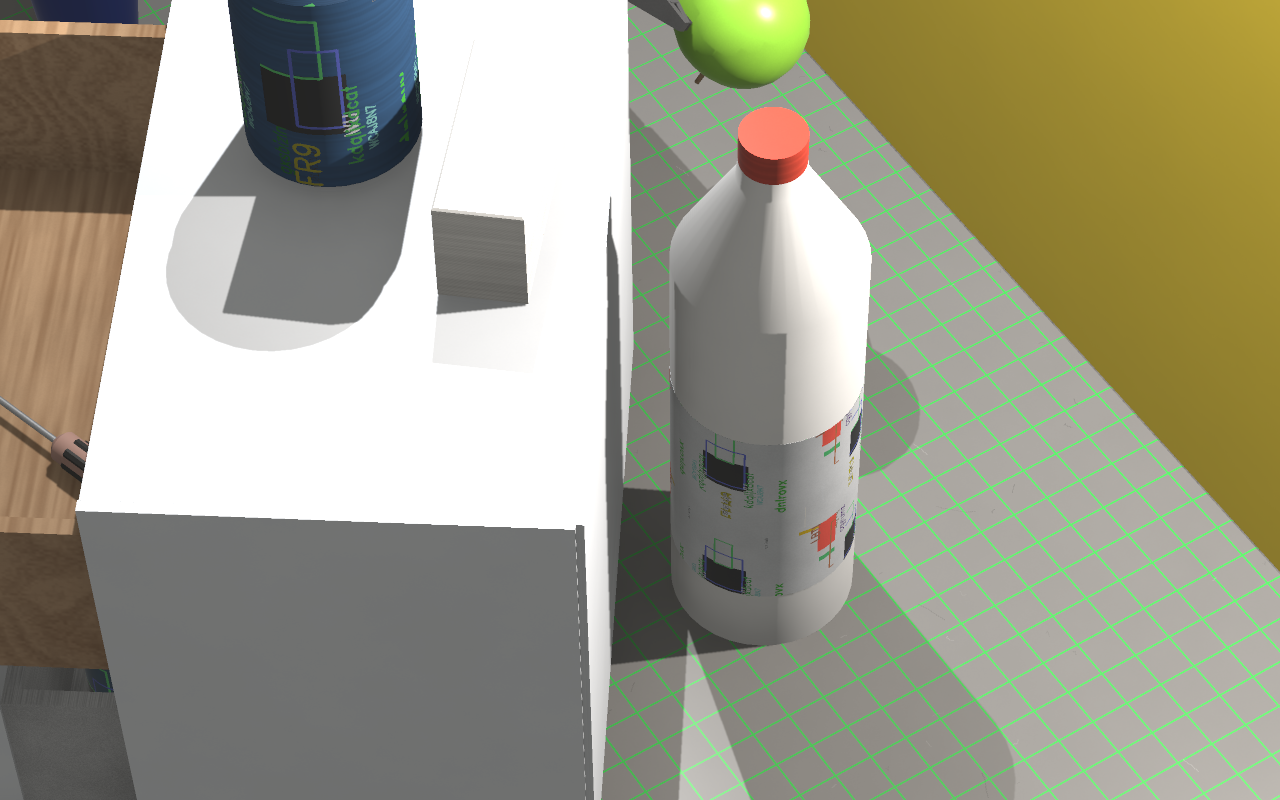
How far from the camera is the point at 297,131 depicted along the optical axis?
61.67 inches

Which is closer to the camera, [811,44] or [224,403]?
[224,403]

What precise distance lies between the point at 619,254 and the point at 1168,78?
38.9cm

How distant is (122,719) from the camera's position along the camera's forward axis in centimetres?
160.8

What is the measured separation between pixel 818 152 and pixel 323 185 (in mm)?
438

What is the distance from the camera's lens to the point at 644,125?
1974mm

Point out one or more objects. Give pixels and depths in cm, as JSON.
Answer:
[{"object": "bottle", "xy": [766, 392], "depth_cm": 161.2}]

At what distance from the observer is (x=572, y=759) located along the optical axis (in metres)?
1.61

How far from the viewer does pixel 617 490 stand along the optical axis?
1.76 metres

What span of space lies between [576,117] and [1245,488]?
59.5cm

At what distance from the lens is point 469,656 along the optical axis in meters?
1.56

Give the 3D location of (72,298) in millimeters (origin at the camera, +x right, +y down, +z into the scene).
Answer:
(-265, -47, 1724)

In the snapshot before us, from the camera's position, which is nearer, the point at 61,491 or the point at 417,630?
the point at 417,630

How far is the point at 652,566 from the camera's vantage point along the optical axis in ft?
5.88

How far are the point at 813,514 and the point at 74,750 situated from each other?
1.148 feet

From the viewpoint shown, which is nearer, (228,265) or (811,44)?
(228,265)

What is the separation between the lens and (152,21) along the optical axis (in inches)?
79.77

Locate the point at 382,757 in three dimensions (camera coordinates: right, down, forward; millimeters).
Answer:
(-113, 157, 1620)
